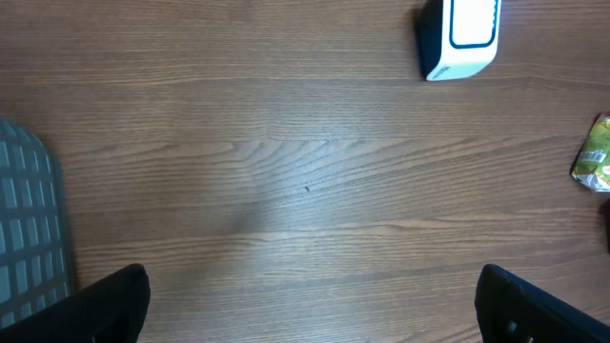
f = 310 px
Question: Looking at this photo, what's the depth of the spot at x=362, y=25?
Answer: 18.5 inches

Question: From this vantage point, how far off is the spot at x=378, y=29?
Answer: 18.6 inches

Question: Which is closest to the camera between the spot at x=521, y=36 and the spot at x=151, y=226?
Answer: the spot at x=151, y=226

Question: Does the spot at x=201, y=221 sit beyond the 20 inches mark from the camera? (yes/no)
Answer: no

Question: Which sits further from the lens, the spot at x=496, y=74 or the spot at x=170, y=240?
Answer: the spot at x=496, y=74

